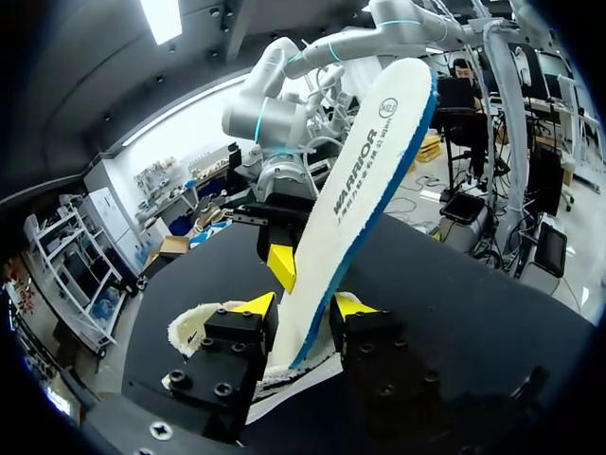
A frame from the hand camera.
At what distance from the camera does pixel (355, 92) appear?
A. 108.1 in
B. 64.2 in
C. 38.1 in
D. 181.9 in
D.
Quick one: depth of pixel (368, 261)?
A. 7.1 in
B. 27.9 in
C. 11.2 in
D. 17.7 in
C.
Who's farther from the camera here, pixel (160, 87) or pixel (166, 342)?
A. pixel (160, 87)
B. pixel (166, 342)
A.
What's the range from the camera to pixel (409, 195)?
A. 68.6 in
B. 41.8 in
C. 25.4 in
A.
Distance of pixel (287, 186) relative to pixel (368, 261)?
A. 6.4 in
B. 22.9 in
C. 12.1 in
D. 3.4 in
A.
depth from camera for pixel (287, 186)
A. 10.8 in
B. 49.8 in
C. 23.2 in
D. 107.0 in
A.
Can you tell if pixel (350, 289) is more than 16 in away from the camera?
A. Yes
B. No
B.
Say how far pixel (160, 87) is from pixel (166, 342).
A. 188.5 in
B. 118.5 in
A.
